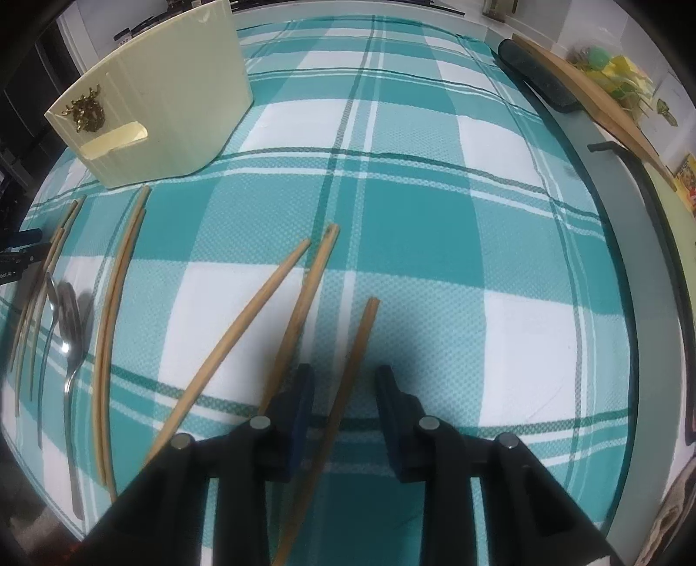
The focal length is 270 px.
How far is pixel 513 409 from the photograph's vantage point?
0.377 feet

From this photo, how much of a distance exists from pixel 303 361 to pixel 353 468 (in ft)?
0.192

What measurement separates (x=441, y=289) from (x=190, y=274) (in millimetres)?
145

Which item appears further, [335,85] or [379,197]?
[335,85]

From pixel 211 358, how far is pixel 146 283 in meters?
0.075

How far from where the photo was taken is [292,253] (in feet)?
0.475

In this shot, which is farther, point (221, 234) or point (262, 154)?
point (262, 154)

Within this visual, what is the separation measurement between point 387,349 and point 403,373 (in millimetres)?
14

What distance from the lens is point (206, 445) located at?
0.208ft

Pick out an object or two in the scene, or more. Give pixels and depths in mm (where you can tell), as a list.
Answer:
- holder (165, 100)
- dark case (540, 79)
- chopstick (348, 375): 124 mm
- wooden board (609, 109)

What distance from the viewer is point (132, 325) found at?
0.132 meters

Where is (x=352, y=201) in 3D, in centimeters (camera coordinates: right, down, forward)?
(0.6, -6.1, 15.6)

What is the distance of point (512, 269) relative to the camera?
0.140 meters

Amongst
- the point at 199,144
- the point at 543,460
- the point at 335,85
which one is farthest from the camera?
the point at 335,85

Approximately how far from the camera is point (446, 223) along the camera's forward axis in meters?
0.150

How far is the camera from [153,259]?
14.7 cm

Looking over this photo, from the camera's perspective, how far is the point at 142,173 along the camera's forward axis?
0.159 metres

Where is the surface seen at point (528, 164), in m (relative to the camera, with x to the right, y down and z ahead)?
(0.166, -0.123, 0.173)
